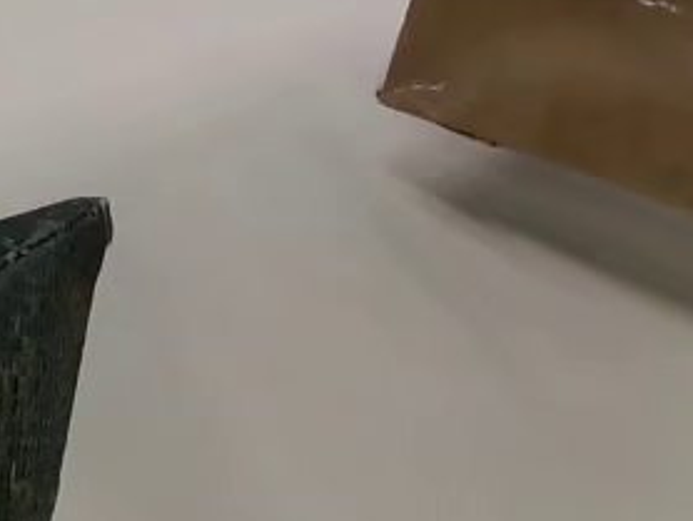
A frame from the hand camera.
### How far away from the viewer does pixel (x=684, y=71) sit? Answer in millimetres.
340 mm

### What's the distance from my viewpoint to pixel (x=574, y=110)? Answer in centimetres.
36.2 cm

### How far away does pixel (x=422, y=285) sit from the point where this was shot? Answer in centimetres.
37.0 cm

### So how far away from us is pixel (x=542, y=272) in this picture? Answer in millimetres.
381 mm

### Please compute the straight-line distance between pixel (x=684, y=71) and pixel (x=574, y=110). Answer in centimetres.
4.2 cm

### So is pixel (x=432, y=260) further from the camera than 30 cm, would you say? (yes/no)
yes

